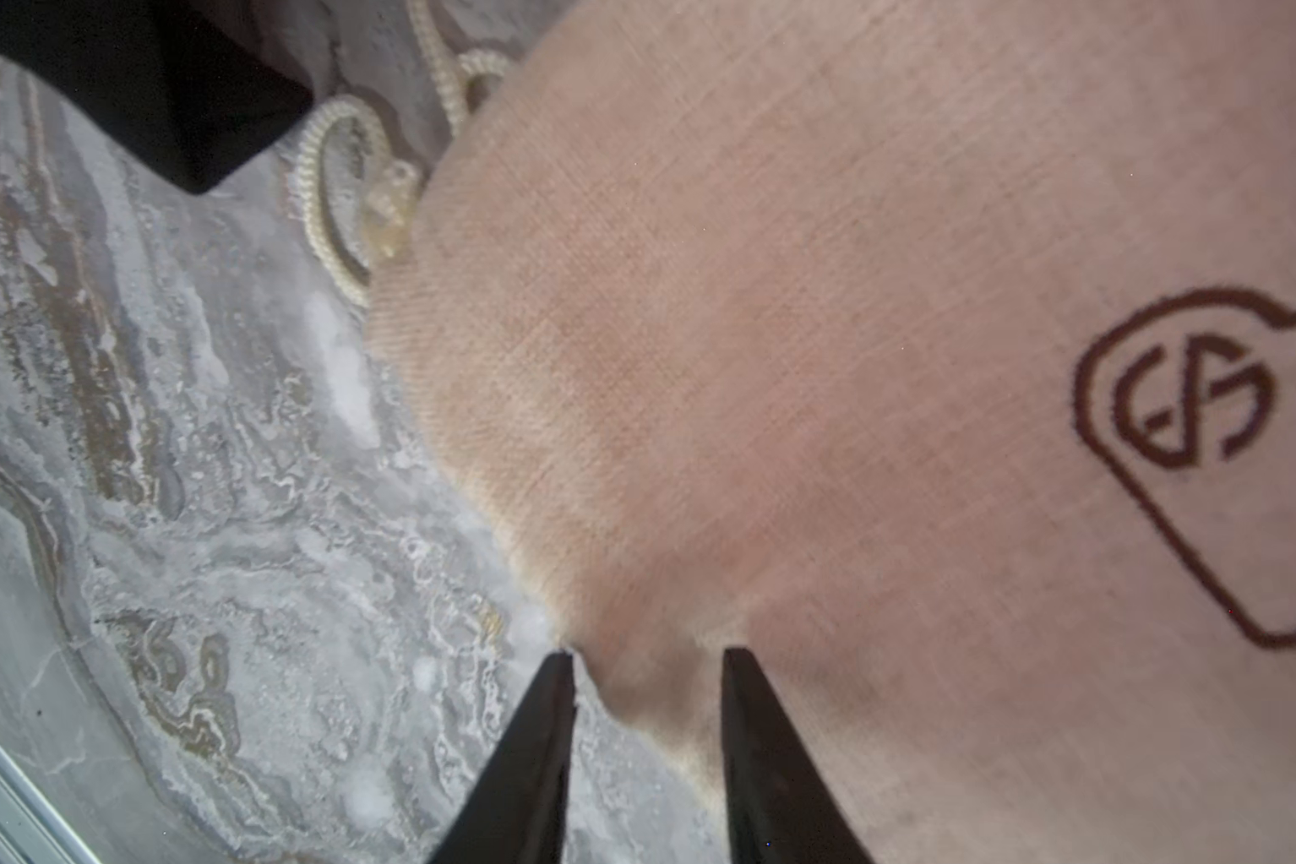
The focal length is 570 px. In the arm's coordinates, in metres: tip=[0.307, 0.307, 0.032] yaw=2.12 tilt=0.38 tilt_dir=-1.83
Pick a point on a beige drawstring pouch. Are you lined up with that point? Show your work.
Beige drawstring pouch: pixel (912, 297)
Spot straight below the gripper: (662, 634)
Error right in the picture ≈ 0.038 m
Error up in the picture ≈ 0.060 m
Picture right, in the arm's axes = (cos(yaw), sin(yaw)) = (cos(2.12), sin(2.12)) = (-0.522, 0.853)
Picture up, in the arm's axes = (-sin(yaw), cos(yaw)) = (-0.853, -0.522)
Move = error right × picture right + error up × picture up = 0.038 × (-0.522, 0.853) + 0.060 × (-0.853, -0.522) = (-0.071, 0.001) m
Goal = tip + move = (0.307, 0.307) + (-0.071, 0.001) = (0.236, 0.308) m
Distance to move = √((-0.071)² + 0.001²) = 0.071 m
Lined up (within 0.02 m)? 0.071 ≥ 0.02, so no
